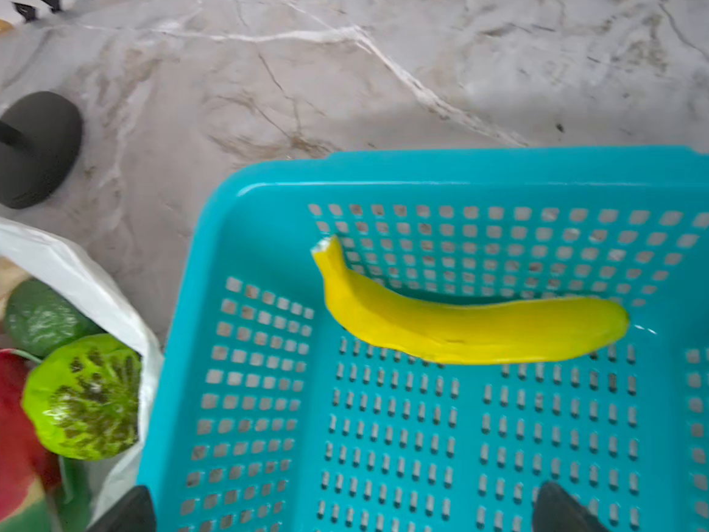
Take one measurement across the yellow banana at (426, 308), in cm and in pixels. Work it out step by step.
Real span ≈ 13.9 cm
Endpoints: (324, 285), (596, 348)
Span in pixels = sqrt((596 - 324)^2 + (348 - 285)^2) = 279 px
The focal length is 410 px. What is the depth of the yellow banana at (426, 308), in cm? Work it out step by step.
Depth = focal length * real span / span in pixels = 410 * 13.9 / 279 = 20.4 cm
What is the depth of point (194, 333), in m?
0.18
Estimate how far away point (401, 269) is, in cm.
23.1
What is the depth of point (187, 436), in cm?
18.2
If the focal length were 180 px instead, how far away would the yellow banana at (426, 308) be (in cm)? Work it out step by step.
Depth = focal length * real span / span in pixels = 180 * 13.9 / 279 = 9.0 cm
